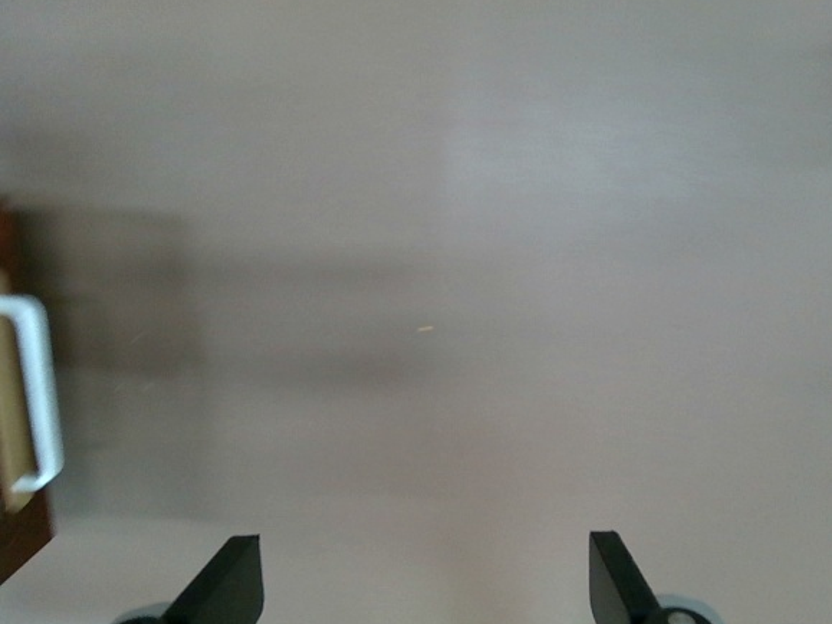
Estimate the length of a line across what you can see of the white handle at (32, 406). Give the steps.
Physical size ≈ 16.6 cm
Edges: (26, 296), (38, 488)
Size in pixels = √((38 - 26)² + (488 - 296)²) = 192 px
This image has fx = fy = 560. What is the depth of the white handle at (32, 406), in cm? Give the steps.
Distance = focal length · physical size / size in pixels = 560 · 16.6 / 192 = 48.4 cm
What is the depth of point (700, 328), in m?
0.57
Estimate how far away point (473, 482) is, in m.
0.62
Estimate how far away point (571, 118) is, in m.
0.53
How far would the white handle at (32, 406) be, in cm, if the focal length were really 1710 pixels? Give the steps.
Distance = focal length · physical size / size in pixels = 1710 · 16.6 / 192 = 147.8 cm
